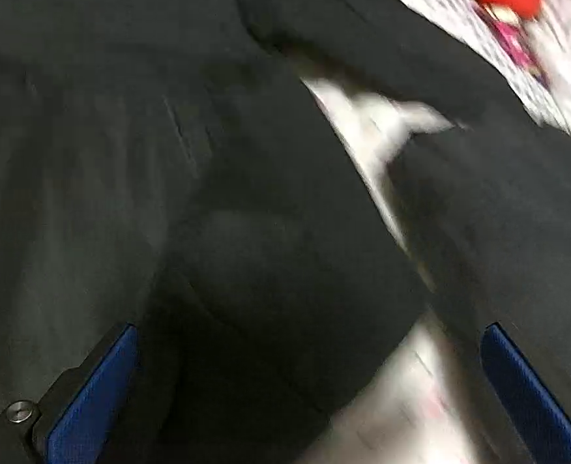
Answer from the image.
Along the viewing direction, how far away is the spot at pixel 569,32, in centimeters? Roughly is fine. Around 58 centimeters
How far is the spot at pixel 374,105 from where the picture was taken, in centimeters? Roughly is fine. Around 29 centimeters
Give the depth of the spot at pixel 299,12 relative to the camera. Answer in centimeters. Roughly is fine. Around 28 centimeters
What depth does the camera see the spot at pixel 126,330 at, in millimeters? Around 109 millimeters
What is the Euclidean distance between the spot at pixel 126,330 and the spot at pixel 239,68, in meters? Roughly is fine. Around 0.20 meters
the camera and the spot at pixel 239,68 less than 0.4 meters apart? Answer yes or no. Yes
